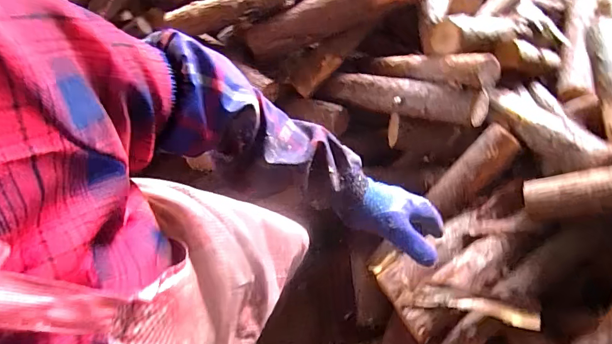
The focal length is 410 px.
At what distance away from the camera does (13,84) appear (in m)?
0.182

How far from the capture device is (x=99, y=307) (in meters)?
0.216

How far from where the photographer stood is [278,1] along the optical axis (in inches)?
45.30

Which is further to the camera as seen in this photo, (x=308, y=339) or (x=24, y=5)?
(x=308, y=339)

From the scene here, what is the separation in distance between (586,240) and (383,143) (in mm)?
585

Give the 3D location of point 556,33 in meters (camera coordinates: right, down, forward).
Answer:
(0.785, -0.434, 1.219)

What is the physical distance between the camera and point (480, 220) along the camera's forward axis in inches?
39.18

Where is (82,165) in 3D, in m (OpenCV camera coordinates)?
(-0.118, -0.004, 0.222)

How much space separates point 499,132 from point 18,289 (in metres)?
1.047

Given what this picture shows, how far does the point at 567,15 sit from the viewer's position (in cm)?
140.0

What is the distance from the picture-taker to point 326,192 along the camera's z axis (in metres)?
0.451

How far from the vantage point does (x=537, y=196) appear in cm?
90.5

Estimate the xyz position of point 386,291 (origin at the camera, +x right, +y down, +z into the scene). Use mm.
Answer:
(197, 285, 983)

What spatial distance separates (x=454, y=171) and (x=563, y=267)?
0.335 m

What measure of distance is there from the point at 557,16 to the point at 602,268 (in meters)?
1.030

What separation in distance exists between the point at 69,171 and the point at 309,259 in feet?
3.622

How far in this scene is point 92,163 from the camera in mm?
229

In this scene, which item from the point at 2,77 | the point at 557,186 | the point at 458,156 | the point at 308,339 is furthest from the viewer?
the point at 308,339

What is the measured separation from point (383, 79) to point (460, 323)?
0.657m

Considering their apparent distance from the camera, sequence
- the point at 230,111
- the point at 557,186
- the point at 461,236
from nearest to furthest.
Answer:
the point at 230,111, the point at 557,186, the point at 461,236

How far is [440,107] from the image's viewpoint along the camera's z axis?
995mm

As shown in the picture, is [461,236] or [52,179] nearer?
[52,179]

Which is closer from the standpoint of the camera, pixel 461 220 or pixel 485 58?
pixel 485 58
